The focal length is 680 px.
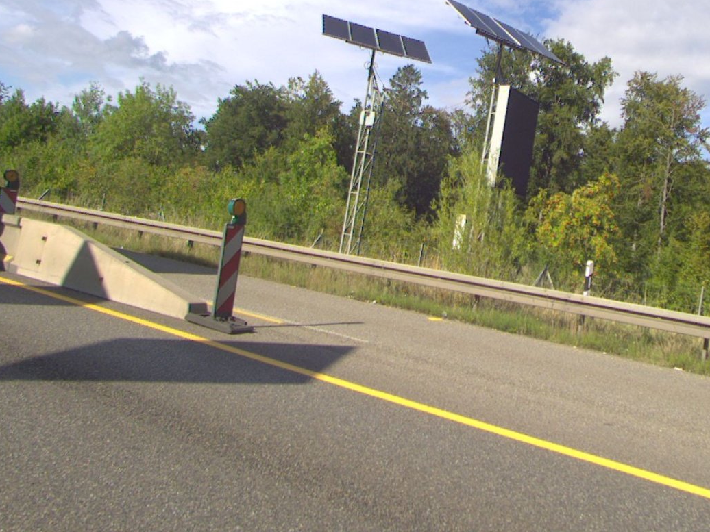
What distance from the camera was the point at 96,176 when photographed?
132 feet

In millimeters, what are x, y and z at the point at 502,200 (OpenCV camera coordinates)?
(2856, -1215, 12719)

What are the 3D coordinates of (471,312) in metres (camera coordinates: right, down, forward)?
(2.03, 0.77, 11.63)

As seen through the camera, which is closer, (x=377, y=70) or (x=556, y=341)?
(x=556, y=341)

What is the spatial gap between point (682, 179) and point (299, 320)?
5390 centimetres

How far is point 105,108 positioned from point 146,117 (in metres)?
7.35

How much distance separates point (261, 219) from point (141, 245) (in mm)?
10495

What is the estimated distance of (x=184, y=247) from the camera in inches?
676

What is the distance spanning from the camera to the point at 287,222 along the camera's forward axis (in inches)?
1087

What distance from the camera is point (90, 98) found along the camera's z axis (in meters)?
60.5

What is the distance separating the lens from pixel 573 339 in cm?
1030

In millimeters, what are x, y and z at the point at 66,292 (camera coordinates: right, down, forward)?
(-3766, 316, 9702)

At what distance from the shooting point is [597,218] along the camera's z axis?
21691mm

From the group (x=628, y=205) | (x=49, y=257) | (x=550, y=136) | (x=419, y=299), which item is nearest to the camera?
(x=49, y=257)

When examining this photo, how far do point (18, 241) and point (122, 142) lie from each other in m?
46.2

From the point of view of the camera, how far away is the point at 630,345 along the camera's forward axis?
1013 centimetres

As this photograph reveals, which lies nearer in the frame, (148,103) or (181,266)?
(181,266)

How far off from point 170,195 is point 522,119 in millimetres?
27416

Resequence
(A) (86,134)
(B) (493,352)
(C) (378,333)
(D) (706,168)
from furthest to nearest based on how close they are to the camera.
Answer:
1. (A) (86,134)
2. (D) (706,168)
3. (C) (378,333)
4. (B) (493,352)

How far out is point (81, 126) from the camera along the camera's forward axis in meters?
60.5

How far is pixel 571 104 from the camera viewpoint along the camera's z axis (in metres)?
65.6

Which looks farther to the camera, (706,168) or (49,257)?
(706,168)

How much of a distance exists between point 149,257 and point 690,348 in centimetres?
1147
